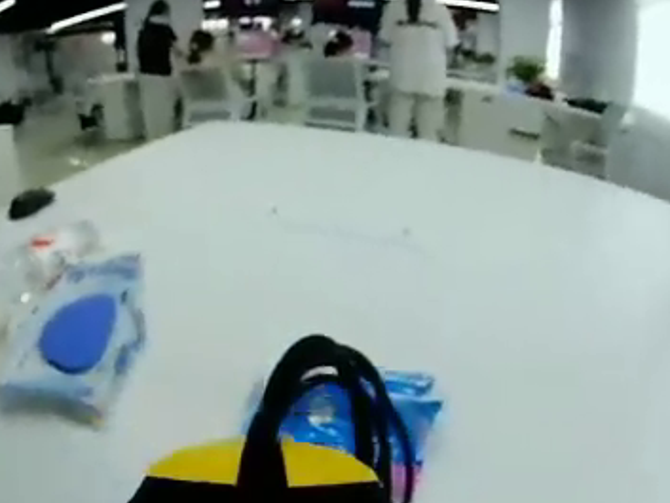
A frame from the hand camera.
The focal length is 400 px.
- farther item, point (224, 259) vs point (164, 183): Point (164, 183).
- lens-to-point (391, 78) distance: 2614 mm.
- point (437, 374) depth value: 335 mm.
- point (240, 69) vs point (505, 260) closest: Point (505, 260).
- direct distance point (391, 78)–point (224, 259): 2516 mm.
- point (297, 19) camera depth: 3220 mm.
- est. distance point (505, 260) to point (164, 183): 601 mm.
